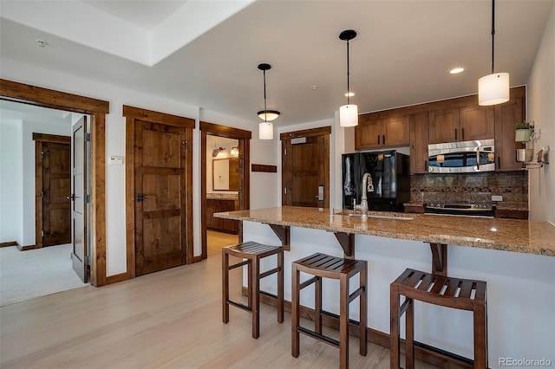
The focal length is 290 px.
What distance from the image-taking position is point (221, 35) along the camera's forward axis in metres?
2.21

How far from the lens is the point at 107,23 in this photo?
253 cm

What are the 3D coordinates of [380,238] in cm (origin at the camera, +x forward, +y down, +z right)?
(206, 39, 74)

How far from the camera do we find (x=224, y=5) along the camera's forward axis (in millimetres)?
2031

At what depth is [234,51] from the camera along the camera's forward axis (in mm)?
2484

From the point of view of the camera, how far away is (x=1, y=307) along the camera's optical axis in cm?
272

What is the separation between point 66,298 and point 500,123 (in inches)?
206

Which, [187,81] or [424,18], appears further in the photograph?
[187,81]

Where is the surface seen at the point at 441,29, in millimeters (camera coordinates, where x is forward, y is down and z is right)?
(2135, -1149, 1219)

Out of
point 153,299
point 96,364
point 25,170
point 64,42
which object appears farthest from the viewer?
point 25,170

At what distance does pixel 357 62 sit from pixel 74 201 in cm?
399

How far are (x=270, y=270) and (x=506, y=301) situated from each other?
164 cm

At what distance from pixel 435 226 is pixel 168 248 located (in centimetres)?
335

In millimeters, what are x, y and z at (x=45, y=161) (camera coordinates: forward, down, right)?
(5234, -418, -4221)

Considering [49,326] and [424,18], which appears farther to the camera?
[49,326]

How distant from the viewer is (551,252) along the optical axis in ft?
3.64

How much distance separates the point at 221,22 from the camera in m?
2.05

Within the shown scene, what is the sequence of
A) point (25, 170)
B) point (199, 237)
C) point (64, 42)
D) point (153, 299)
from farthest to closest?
point (25, 170), point (199, 237), point (153, 299), point (64, 42)

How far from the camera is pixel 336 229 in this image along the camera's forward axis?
168 cm

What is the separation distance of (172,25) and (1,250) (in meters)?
5.22

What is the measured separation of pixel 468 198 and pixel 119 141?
4.62 meters

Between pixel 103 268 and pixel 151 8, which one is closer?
pixel 151 8

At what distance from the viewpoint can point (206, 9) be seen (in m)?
2.17
